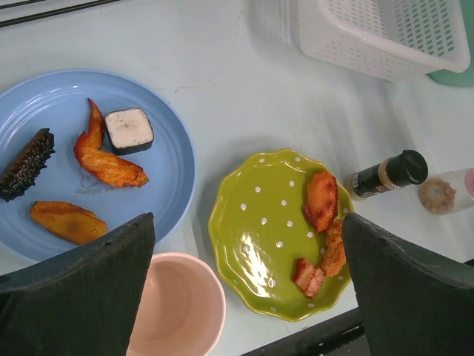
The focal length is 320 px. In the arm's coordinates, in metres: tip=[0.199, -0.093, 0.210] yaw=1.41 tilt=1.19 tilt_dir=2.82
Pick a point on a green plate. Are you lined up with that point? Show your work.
Green plate: pixel (263, 235)
Spot straight below the gripper: (176, 248)
Offset right in the image ≈ 0.098 m
Offset up in the image ≈ 0.017 m
Image right, in the arm's axes = (cos(yaw), sin(yaw)) = (cos(1.41), sin(1.41)) = (0.160, 0.987)
Image up, in the arm's axes = (-sin(yaw), cos(yaw)) = (-0.987, 0.160)
Move = offset right · image right + offset up · image up = 0.098 · (0.160, 0.987) + 0.017 · (-0.987, 0.160) = (-0.001, 0.099) m
Target = tip + move = (0.199, -0.093) + (-0.001, 0.099) = (0.198, 0.006) m
Distance to move = √((-0.001)² + 0.099²) = 0.099 m
Lined up (within 0.02 m)? 0.099 ≥ 0.02, so no
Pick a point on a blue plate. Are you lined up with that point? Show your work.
Blue plate: pixel (44, 103)
Spot straight below the gripper: (176, 248)
Offset right in the image ≈ -0.139 m
Offset up in the image ≈ 0.135 m
Image right, in the arm's axes = (cos(yaw), sin(yaw)) = (cos(1.41), sin(1.41)) = (0.160, 0.987)
Image up, in the arm's axes = (-sin(yaw), cos(yaw)) = (-0.987, 0.160)
Move = offset right · image right + offset up · image up = -0.139 · (0.160, 0.987) + 0.135 · (-0.987, 0.160) = (-0.155, -0.116) m
Target = tip + move = (0.199, -0.093) + (-0.155, -0.116) = (0.044, -0.209) m
Distance to move = √((-0.155)² + (-0.116)²) = 0.194 m
Lined up (within 0.02 m)? 0.194 ≥ 0.02, so no
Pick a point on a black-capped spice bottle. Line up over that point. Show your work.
Black-capped spice bottle: pixel (400, 172)
Spot straight below the gripper: (176, 248)
Offset right in the image ≈ 0.228 m
Offset up in the image ≈ 0.083 m
Image right, in the arm's axes = (cos(yaw), sin(yaw)) = (cos(1.41), sin(1.41)) = (0.160, 0.987)
Image up, in the arm's axes = (-sin(yaw), cos(yaw)) = (-0.987, 0.160)
Move = offset right · image right + offset up · image up = 0.228 · (0.160, 0.987) + 0.083 · (-0.987, 0.160) = (-0.045, 0.238) m
Target = tip + move = (0.199, -0.093) + (-0.045, 0.238) = (0.154, 0.145) m
Distance to move = √((-0.045)² + 0.238²) = 0.242 m
Lined up before the move (within 0.02 m)? 0.242 ≥ 0.02, so no
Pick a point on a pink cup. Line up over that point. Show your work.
Pink cup: pixel (180, 319)
Spot straight below the gripper: (176, 248)
Offset right in the image ≈ 0.007 m
Offset up in the image ≈ -0.069 m
Image right, in the arm's axes = (cos(yaw), sin(yaw)) = (cos(1.41), sin(1.41)) = (0.160, 0.987)
Image up, in the arm's axes = (-sin(yaw), cos(yaw)) = (-0.987, 0.160)
Move = offset right · image right + offset up · image up = 0.007 · (0.160, 0.987) + (-0.069) · (-0.987, 0.160) = (0.069, -0.004) m
Target = tip + move = (0.199, -0.093) + (0.069, -0.004) = (0.268, -0.097) m
Distance to move = √(0.069² + (-0.004)²) = 0.069 m
Lined up before the move (within 0.02 m)? 0.069 ≥ 0.02, so no
